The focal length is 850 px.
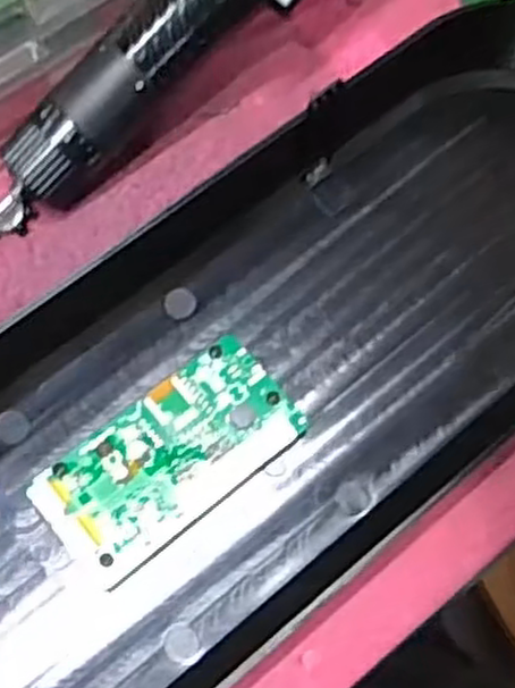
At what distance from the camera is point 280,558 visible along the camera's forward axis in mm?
300

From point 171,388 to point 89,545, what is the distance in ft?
0.211

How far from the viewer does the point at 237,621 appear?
0.954ft

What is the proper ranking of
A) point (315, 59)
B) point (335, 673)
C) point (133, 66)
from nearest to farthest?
point (335, 673)
point (133, 66)
point (315, 59)

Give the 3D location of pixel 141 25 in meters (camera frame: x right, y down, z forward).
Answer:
(-0.045, -0.121, 0.332)

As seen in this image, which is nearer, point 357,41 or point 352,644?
point 352,644

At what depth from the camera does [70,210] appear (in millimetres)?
357

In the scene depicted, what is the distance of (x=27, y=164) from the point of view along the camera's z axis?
33.6 cm

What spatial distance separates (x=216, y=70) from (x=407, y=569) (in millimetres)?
228

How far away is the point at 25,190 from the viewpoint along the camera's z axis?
1.120ft

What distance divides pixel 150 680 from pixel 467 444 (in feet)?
0.461

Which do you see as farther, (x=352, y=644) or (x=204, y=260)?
(x=204, y=260)

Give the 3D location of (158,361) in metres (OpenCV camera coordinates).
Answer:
(-0.038, 0.007, 0.328)

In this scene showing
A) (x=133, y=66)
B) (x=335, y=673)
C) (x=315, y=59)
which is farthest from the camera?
(x=315, y=59)

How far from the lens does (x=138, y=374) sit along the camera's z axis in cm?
32.6

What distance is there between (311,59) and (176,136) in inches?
2.85

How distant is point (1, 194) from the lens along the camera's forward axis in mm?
356

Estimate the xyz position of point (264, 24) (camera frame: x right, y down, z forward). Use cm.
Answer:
(0.3, -14.5, 39.7)

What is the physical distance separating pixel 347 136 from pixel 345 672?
214 millimetres

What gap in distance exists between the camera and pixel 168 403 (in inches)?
12.36

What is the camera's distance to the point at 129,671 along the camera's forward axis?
281 mm

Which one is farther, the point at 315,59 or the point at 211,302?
the point at 315,59

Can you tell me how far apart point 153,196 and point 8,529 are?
14.9 cm
